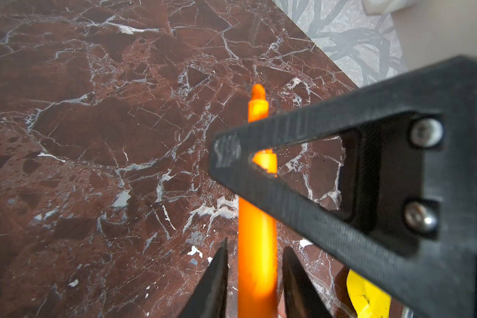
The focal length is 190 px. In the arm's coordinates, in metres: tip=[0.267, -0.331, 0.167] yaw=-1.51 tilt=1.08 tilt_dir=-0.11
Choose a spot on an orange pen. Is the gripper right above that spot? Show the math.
Orange pen: at (259, 259)
Where the gripper would land: (254, 259)
Error right in the image ~ -0.004 m
Error up in the image ~ -0.002 m
Image right, in the arm's axes = (cos(yaw), sin(yaw)) = (cos(-1.51), sin(-1.51)) = (0.061, -0.998)
Image up, in the arm's axes = (-sin(yaw), cos(yaw)) = (0.998, 0.061)
Move = error right * image right + error up * image up = -0.004 * (0.061, -0.998) + (-0.002) * (0.998, 0.061) = (-0.002, 0.004) m
Goal = tip + move = (0.267, -0.331) + (-0.002, 0.004) = (0.265, -0.327) m
Length of the move = sqrt((-0.002)**2 + 0.004**2) = 0.004 m
Lined up (within 0.02 m)? 0.004 < 0.02, so yes
